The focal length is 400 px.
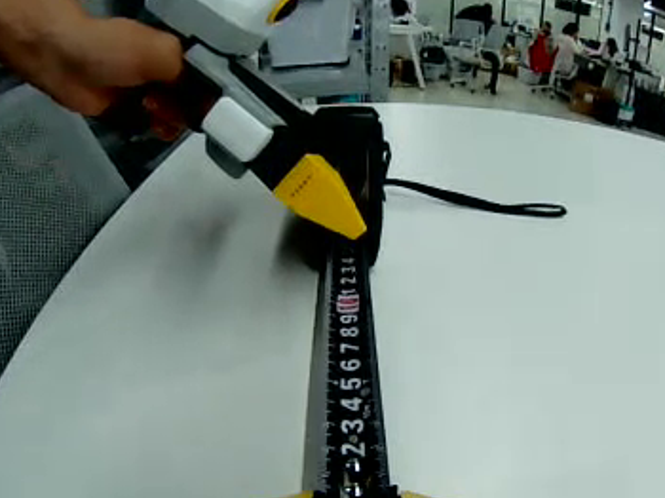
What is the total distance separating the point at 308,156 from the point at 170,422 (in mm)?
141

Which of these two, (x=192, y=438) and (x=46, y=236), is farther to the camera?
(x=46, y=236)

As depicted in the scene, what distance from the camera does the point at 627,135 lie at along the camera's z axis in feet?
1.841

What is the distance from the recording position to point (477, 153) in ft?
1.359

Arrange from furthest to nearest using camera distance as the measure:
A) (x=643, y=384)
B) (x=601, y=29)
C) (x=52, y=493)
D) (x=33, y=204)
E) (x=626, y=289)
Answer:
1. (x=601, y=29)
2. (x=33, y=204)
3. (x=626, y=289)
4. (x=643, y=384)
5. (x=52, y=493)

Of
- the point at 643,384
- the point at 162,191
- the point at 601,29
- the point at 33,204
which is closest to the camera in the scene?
the point at 643,384

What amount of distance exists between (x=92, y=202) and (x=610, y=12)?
6.437m

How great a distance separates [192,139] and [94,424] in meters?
0.423

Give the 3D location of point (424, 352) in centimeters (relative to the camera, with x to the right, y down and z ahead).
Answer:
(4.5, 5.0, 18.7)

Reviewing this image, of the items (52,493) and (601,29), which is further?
(601,29)

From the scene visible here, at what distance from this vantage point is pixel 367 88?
1.044 metres

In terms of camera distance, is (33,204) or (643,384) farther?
(33,204)

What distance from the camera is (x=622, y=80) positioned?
11.489 ft

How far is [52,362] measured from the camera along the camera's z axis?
0.623ft

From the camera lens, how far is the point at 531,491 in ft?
0.398

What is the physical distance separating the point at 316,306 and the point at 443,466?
0.362ft

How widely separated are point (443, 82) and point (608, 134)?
4351mm

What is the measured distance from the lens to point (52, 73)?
0.571ft

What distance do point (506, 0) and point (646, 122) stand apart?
271.3 cm

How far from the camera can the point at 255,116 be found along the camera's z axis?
0.186 metres

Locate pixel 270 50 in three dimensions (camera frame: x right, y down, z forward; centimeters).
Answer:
(-20.0, -63.1, 115.1)

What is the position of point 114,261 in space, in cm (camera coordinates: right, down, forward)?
(-16.4, 0.4, 27.2)

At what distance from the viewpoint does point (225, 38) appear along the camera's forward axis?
187 millimetres
